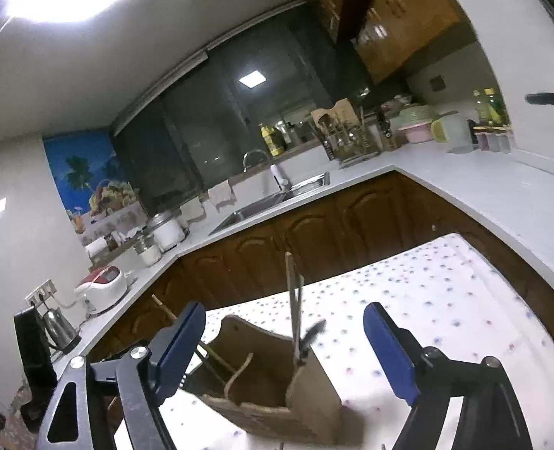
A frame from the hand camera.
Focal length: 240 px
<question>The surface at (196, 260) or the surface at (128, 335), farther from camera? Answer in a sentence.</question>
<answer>Of the pair the surface at (196, 260) and the surface at (128, 335), the one farther out is the surface at (196, 260).</answer>
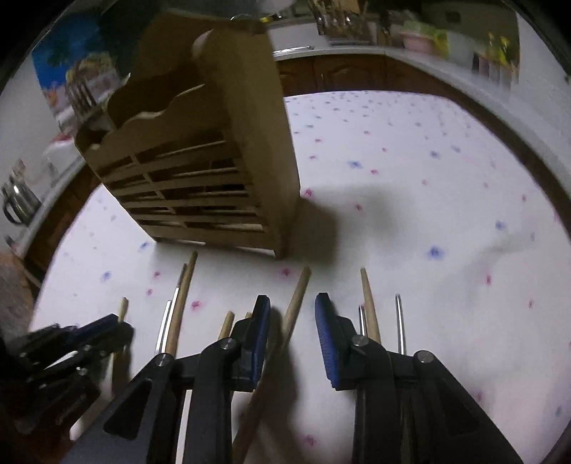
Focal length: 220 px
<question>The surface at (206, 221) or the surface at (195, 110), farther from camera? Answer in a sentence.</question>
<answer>Of the pair the surface at (206, 221) and the surface at (195, 110), the one farther out is the surface at (206, 221).</answer>
